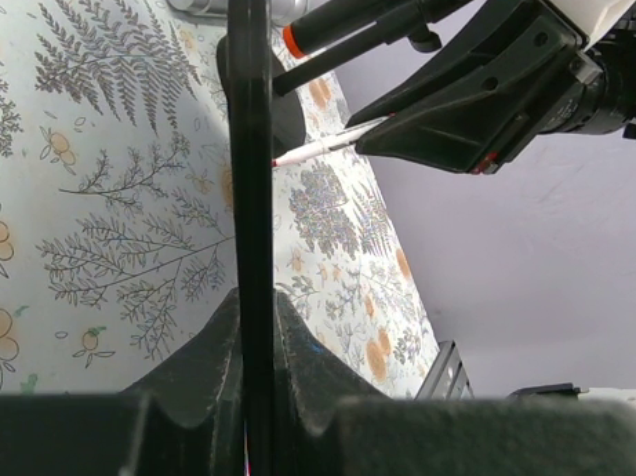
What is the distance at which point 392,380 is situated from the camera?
1.749ft

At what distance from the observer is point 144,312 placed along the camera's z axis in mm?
256

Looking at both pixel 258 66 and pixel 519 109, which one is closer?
pixel 258 66

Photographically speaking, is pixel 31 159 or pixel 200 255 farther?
pixel 200 255

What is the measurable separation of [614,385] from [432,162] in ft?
1.75

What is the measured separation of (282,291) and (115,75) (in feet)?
0.60

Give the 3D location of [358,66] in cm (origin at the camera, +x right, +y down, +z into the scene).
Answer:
(5.5, -24.0, 76.8)

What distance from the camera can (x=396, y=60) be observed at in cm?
75.1

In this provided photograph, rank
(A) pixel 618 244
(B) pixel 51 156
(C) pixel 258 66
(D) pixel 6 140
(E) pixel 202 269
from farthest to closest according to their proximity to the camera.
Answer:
(A) pixel 618 244 > (E) pixel 202 269 > (B) pixel 51 156 > (D) pixel 6 140 > (C) pixel 258 66

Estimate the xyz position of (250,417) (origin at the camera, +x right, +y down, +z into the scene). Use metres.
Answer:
(-0.012, 0.033, 0.098)

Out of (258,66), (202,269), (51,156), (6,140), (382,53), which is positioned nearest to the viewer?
(258,66)

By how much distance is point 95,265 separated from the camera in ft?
0.78

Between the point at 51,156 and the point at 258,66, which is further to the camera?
the point at 51,156

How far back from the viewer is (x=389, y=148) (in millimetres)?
334

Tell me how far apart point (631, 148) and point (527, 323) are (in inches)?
9.76

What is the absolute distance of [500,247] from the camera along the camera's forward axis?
0.74 m

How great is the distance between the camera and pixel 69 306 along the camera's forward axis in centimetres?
21.7

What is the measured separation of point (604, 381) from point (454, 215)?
0.28 meters

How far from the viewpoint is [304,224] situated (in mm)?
465

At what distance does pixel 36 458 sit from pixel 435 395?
649 mm

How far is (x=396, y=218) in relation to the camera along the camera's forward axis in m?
0.78

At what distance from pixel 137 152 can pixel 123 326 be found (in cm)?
10.2

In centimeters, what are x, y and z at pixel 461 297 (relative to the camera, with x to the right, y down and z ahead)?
(19.5, 8.2, 76.5)
